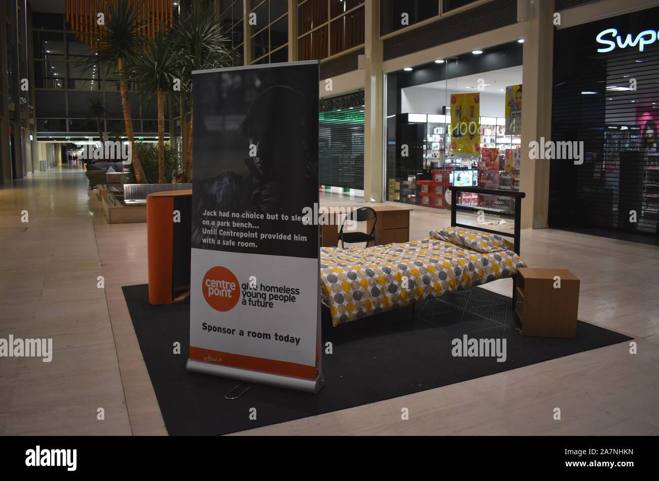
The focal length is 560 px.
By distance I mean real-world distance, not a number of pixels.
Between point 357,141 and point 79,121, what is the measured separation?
77.0 feet

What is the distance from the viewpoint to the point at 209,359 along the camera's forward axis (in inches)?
127

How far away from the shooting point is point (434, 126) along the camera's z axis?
471 inches

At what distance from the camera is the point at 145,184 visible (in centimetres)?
1084

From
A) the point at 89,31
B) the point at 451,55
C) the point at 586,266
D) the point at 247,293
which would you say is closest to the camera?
the point at 247,293

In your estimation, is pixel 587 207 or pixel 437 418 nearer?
pixel 437 418

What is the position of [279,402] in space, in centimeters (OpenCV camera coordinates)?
(-26, 84, 291)

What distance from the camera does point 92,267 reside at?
20.7 ft

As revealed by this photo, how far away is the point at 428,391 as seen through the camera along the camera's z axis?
3029mm

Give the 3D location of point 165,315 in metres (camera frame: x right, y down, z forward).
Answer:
(-1.30, 0.60, 4.43)

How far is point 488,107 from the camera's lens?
1043 centimetres

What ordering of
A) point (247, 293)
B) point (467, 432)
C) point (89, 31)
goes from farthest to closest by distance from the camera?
point (89, 31) → point (247, 293) → point (467, 432)

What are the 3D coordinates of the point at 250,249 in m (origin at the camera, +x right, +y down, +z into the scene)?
(-0.43, 0.05, 3.06)

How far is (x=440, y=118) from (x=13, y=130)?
20222 millimetres

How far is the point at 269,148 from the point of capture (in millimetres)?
2963

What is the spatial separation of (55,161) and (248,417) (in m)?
56.8

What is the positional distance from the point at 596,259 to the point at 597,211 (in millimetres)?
2205

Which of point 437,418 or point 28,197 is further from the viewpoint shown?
point 28,197

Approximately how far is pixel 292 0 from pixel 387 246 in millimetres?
13964

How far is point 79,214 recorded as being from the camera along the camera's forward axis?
11391 millimetres

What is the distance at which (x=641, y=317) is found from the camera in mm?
4320

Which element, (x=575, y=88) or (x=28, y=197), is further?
(x=28, y=197)

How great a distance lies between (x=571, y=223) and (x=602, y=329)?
5.31m
